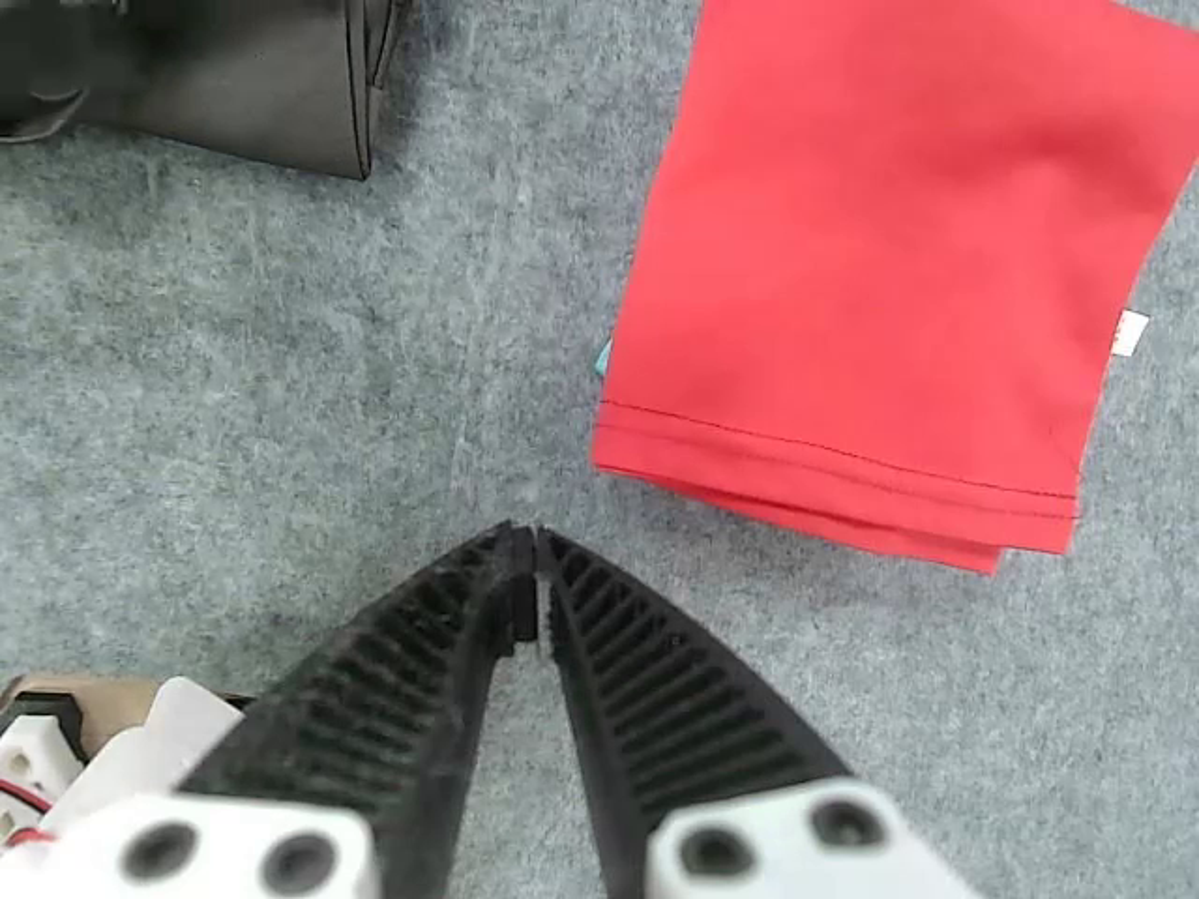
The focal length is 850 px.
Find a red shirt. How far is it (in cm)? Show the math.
Position in the image: (881, 263)
Opposite edges: (653, 180), (1120, 313)
Apparent size = √((1120 − 653)² + (313 − 180)²) = 486 px
Physical size ≈ 14.4 cm
Distance = focal length × physical size ÷ apparent size = 850 × 14.4 ÷ 486 = 25.2 cm
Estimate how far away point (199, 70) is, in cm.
23.8
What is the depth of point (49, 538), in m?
0.242
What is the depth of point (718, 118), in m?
0.239
